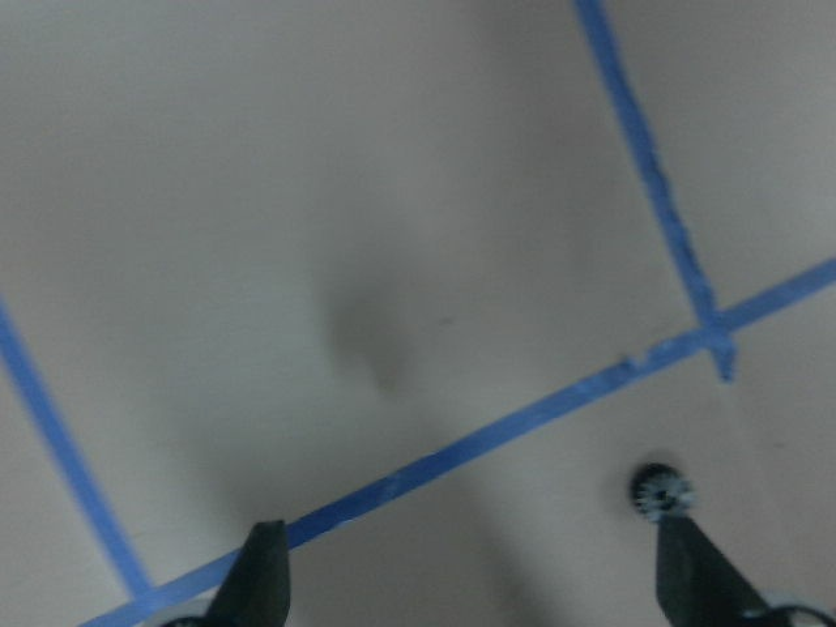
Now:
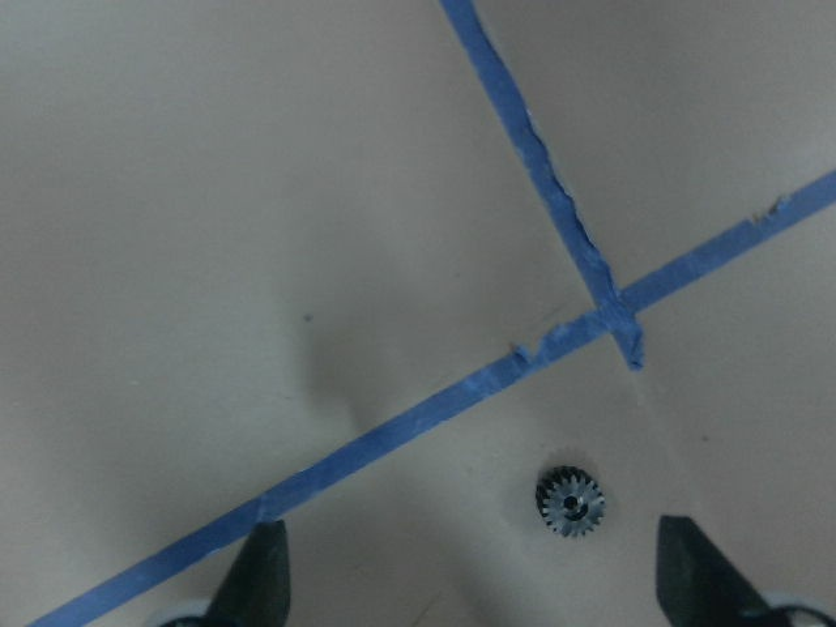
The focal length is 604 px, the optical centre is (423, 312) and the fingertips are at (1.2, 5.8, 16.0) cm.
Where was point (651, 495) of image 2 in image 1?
[729, 492]
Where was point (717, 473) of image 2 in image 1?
[789, 476]
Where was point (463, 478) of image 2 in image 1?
[566, 470]
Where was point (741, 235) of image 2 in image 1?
[827, 271]
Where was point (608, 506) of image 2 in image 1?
[693, 500]
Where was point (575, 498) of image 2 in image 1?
[665, 492]
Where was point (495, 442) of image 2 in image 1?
[599, 439]
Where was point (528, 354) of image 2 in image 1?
[634, 364]
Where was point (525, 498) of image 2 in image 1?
[620, 489]
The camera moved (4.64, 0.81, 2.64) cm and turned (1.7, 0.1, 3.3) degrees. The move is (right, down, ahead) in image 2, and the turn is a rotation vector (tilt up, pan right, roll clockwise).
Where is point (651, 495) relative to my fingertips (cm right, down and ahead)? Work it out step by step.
In image 1: (729, 492)
Lens distortion: small
With the camera's turn undone = (729, 492) rotated by (-1.7, -0.1, -3.3) degrees = (741, 493)
Disparity in x = 741 - 651 = 90 px
Pixels from centre = 741 - 423 = 318 px
Depth = (focal length · move right - pixels from centre · move ahead) / disparity = (604 · 4.64 - 318 · 2.64) / 90 = (2802.56 - 839.52) / 90 = 1963.04 / 90 = 21.8 cm
Right of the camera = (x - centre x) · depth / focal length = (651 - 423) · 21.8 / 604 = 8.2 cm
Down from the camera = (y - centre y) · depth / focal length = (495 - 312) · 21.8 / 604 = 6.6 cm
Offset = (right, down, depth) - fingertips = (8.2, 6.6, 21.8) - (1.2, 5.8, 16.0) = (7.0, 0.8, 5.8) cm
Would the fingertips close on that exact spot? no
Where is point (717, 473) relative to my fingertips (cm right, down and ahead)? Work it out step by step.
In image 1: (789, 476)
Lens distortion: small
With the camera's turn undone = (789, 476) rotated by (-1.7, -0.1, -3.3) degrees = (800, 474)
Disparity in x = 800 - 717 = 83 px
Pixels from centre = 800 - 423 = 377 px
Depth = (focal length · move right - pixels from centre · move ahead) / disparity = (604 · 4.64 - 377 · 2.64) / 83 = (2802.56 - 995.28) / 83 = 1807.28 / 83 = 21.8 cm
Right of the camera = (x - centre x) · depth / focal length = (717 - 423) · 21.8 / 604 = 10.6 cm
Down from the camera = (y - centre y) · depth / focal length = (473 - 312) · 21.8 / 604 = 5.8 cm
Offset = (right, down, depth) - fingertips = (10.6, 5.8, 21.8) - (1.2, 5.8, 16.0) = (9.4, 0.0, 5.8) cm
Would the fingertips close on that exact spot? no
